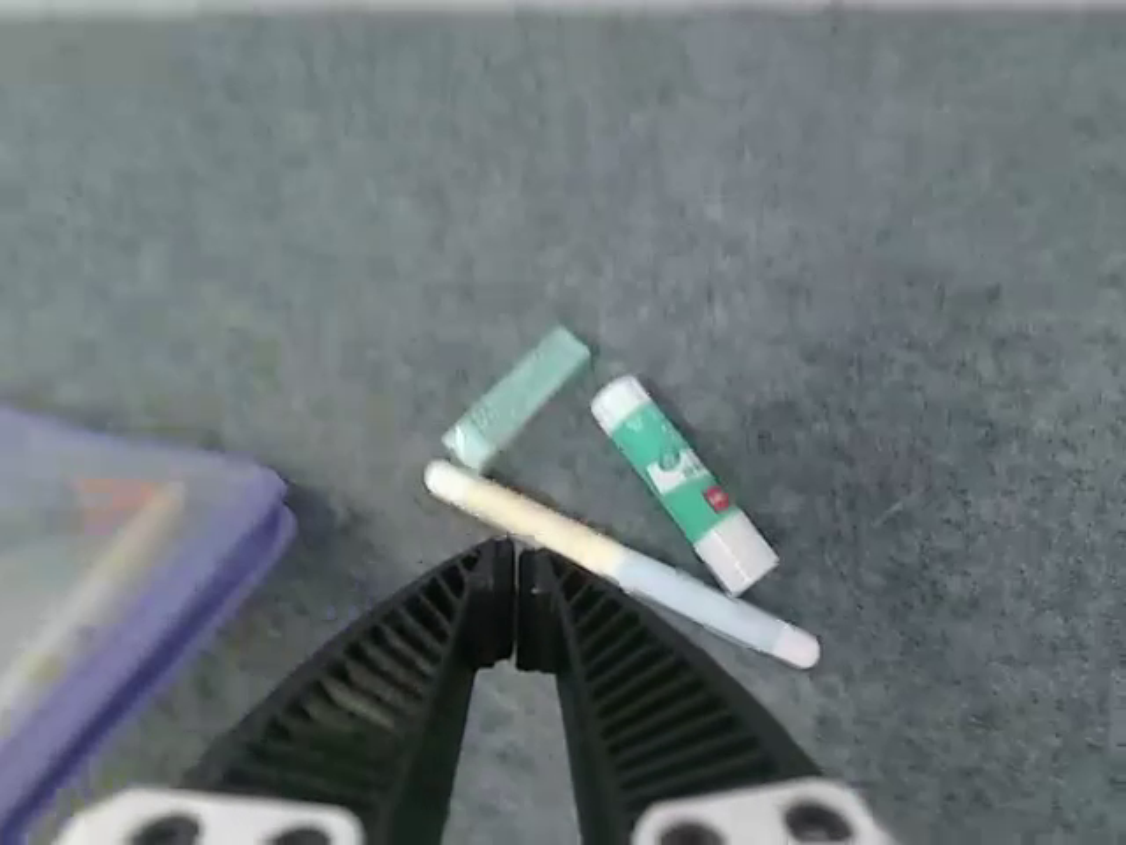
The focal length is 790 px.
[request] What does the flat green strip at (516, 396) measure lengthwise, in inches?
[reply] 2.7 inches
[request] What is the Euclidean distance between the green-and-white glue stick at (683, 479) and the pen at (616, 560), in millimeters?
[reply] 36 millimeters
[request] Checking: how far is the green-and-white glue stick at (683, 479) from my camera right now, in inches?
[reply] 10.7 inches
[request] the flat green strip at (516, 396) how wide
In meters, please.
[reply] 0.019 meters
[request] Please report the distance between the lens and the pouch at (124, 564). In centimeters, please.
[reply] 27.6 centimeters
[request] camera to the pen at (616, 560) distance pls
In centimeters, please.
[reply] 27.2 centimeters
